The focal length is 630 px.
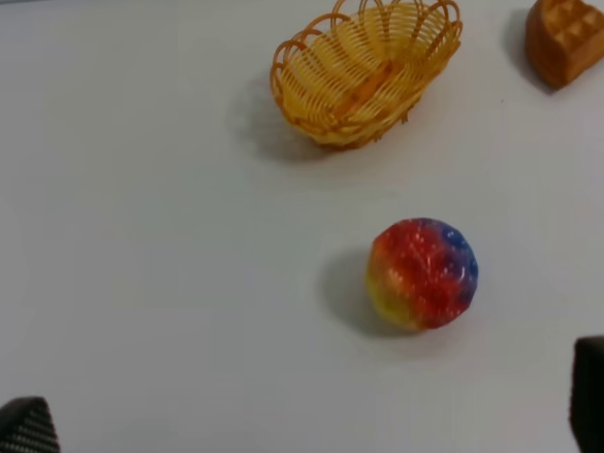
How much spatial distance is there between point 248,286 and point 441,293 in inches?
5.48

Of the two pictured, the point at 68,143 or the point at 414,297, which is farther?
the point at 68,143

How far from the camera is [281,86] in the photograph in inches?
18.72

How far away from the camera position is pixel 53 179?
496mm

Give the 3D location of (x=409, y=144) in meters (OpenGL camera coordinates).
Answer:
(0.086, 0.065, -0.500)

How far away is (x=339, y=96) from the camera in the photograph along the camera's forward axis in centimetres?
49.4

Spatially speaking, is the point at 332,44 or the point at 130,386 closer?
the point at 130,386

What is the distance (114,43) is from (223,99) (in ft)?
0.463

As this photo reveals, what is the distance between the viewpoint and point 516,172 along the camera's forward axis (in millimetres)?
473

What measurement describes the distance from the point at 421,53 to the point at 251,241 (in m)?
0.216

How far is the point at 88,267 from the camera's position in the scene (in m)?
0.438

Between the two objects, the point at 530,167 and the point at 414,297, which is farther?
the point at 530,167

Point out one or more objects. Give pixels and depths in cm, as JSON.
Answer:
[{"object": "waffle", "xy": [572, 34], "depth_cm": 51.2}, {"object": "basket", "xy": [368, 66], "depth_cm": 50.7}]

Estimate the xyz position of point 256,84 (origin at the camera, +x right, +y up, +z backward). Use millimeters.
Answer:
(-40, 127, -560)

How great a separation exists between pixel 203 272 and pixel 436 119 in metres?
0.232

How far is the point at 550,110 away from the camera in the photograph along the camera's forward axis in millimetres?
514

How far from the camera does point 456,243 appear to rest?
35.1 cm

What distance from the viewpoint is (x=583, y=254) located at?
1.380 feet
